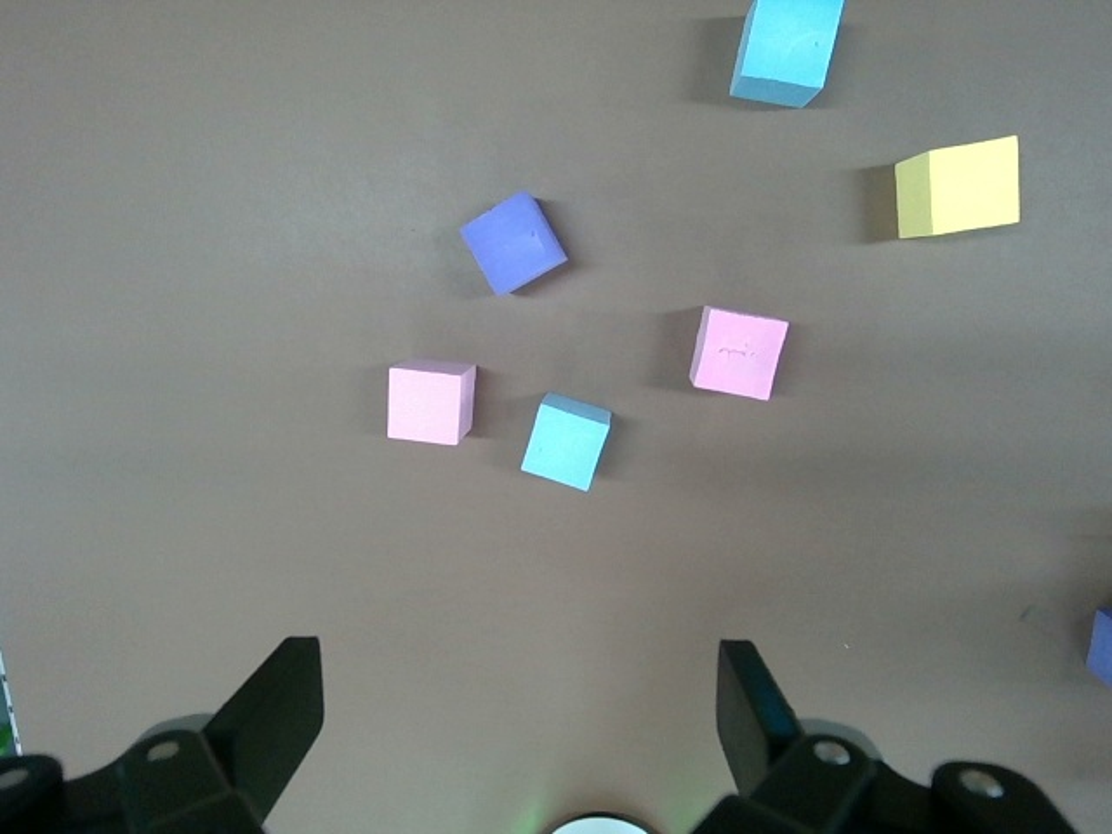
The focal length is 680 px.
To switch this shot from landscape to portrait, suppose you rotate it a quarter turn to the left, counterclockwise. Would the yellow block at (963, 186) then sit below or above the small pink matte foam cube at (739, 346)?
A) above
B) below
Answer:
A) above
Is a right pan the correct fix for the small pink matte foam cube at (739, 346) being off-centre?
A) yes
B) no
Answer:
A) yes
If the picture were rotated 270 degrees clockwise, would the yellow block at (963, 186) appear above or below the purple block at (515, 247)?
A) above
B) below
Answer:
A) above
